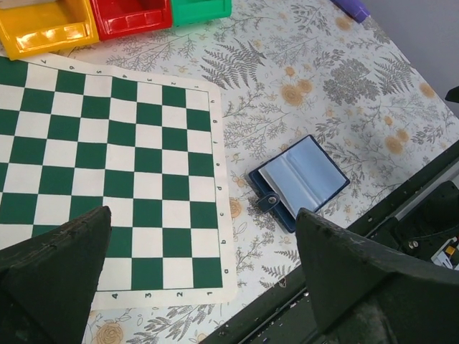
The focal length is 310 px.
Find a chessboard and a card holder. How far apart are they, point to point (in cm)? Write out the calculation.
Chessboard: pixel (88, 135), depth ≈ 40.7 cm
Card holder: pixel (299, 179), depth ≈ 46.8 cm
Gap in the image plane ≈ 30.3 cm
Depth gap = 46.8 − 40.7 = 6.1 cm
Total distance = √(gap in the image plane² + depth gap²) = √(30.3² + 6.1²) = 30.9 cm
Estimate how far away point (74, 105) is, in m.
0.417
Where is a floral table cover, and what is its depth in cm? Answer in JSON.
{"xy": [314, 75], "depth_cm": 58.8}
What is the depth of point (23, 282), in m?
0.078
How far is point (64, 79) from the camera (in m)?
0.428
